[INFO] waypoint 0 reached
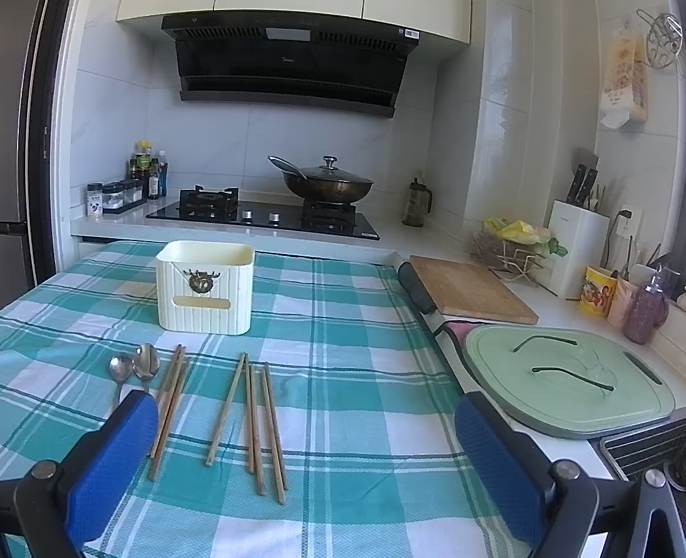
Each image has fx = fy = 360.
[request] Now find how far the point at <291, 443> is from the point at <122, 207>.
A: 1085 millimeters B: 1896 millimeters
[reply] A
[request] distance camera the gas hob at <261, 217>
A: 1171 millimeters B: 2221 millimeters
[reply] A
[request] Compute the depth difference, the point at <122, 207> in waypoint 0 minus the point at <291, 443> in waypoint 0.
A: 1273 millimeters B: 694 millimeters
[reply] B
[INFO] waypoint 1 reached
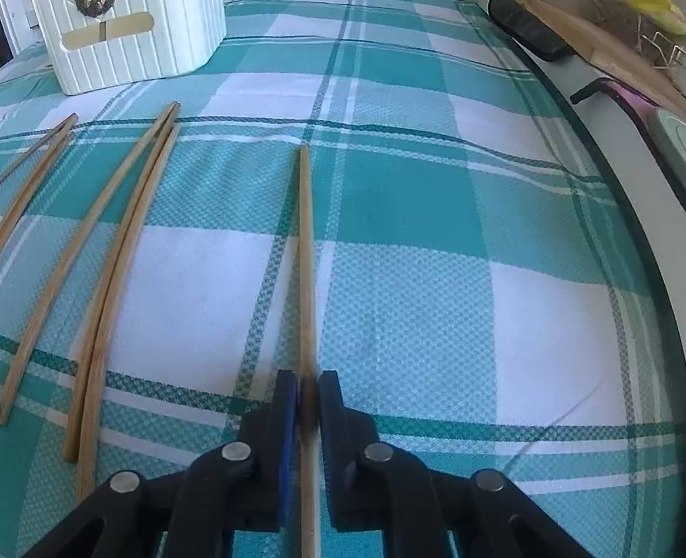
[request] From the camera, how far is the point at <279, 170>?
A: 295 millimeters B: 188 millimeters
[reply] B
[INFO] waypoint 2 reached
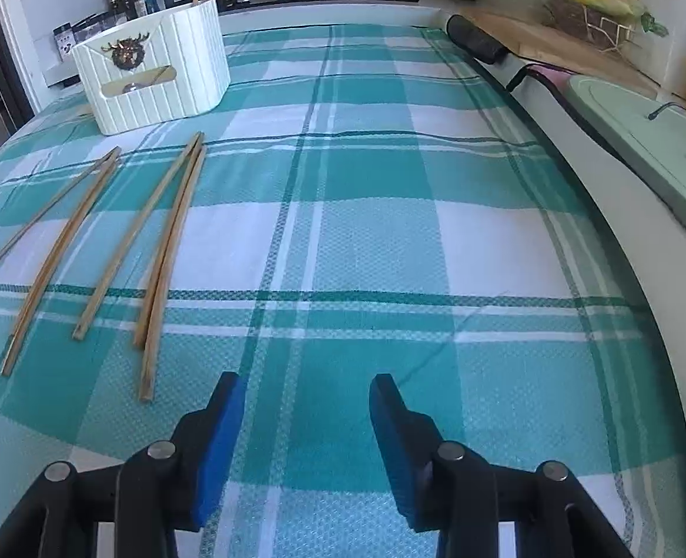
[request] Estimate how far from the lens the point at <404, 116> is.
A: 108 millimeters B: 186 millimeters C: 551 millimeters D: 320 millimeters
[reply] D
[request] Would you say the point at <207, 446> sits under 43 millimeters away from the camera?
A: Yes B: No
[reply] B
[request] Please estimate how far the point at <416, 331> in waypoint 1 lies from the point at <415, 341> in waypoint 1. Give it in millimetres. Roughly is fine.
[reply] 4 millimeters
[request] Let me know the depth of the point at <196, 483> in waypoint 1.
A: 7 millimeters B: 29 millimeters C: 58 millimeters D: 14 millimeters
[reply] C
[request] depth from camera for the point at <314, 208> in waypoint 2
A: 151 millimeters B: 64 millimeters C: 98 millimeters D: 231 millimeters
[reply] D
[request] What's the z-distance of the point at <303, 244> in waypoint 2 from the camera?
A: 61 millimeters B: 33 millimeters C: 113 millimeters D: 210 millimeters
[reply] D
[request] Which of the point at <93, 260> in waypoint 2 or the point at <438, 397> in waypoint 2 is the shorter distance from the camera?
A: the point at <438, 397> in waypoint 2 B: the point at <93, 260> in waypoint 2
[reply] A
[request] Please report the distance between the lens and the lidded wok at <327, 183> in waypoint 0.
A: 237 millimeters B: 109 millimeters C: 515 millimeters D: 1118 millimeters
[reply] D
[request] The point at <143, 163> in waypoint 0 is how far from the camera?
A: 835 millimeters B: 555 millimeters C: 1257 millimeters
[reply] C
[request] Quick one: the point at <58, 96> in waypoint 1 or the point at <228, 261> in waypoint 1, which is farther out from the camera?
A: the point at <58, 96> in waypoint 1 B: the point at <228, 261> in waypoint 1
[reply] A
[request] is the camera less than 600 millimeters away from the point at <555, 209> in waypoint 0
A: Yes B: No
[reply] B
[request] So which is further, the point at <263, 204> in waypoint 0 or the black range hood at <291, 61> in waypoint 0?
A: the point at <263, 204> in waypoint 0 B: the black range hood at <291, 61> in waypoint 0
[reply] A
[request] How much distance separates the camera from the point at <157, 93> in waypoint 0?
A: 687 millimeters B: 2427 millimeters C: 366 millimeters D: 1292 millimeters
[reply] D
